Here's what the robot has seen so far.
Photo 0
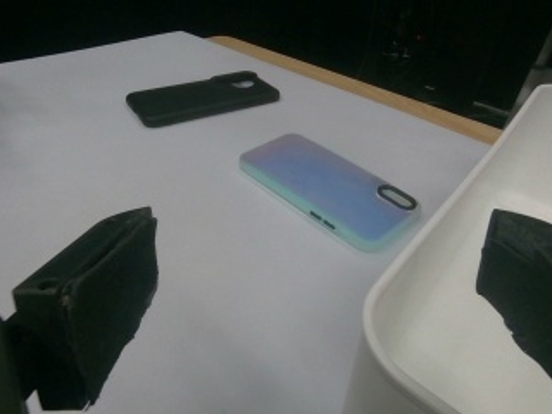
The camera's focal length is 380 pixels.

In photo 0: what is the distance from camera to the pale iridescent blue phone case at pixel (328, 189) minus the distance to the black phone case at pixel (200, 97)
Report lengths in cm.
around -11.8 centimeters

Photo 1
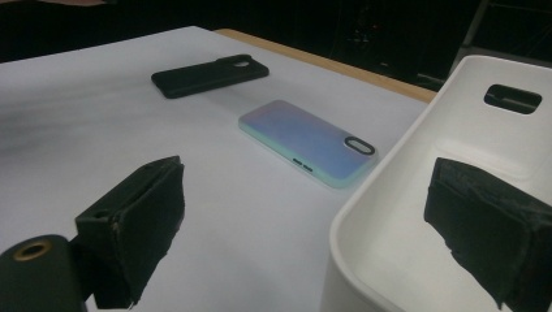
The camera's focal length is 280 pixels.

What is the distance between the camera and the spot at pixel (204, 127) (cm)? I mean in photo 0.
around 38.7 centimeters

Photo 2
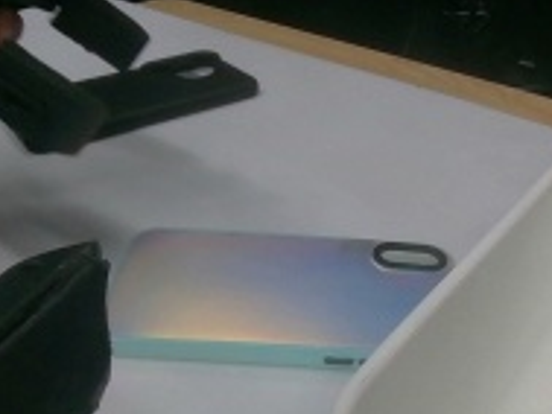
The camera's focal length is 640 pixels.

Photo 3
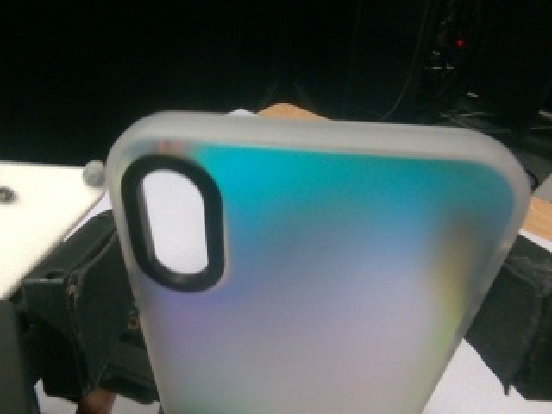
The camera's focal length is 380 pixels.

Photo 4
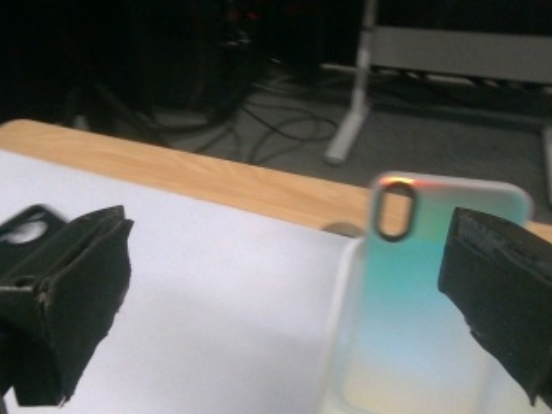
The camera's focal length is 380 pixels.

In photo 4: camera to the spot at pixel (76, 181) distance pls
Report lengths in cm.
around 41.1 centimeters

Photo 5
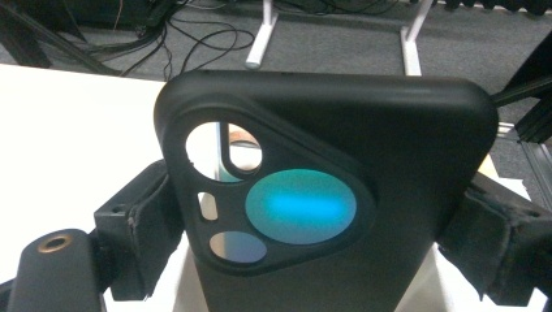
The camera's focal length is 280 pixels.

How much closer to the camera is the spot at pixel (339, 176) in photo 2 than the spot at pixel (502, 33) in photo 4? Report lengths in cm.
97.7 centimeters

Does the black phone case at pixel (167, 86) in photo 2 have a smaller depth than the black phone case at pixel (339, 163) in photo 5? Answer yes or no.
no

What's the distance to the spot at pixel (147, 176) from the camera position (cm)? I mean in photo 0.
around 31.3 centimeters

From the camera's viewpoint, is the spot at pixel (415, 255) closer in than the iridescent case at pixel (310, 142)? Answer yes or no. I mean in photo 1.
yes

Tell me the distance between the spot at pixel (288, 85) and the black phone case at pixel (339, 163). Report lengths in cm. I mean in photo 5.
around 2.1 centimeters

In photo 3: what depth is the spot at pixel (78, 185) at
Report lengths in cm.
around 9.7 centimeters

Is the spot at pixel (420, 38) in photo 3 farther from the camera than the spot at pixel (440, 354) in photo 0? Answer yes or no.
yes

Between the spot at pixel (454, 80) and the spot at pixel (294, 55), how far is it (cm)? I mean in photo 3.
around 82.0 centimeters

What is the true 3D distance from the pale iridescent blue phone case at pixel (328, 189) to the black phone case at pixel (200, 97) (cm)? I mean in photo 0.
around 20.3 centimeters

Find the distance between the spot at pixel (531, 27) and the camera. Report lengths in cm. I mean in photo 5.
around 163.9 centimeters

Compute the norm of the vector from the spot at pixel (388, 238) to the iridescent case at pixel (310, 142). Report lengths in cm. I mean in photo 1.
around 12.2 centimeters

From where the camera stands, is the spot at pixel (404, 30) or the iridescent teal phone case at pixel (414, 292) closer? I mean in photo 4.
the iridescent teal phone case at pixel (414, 292)

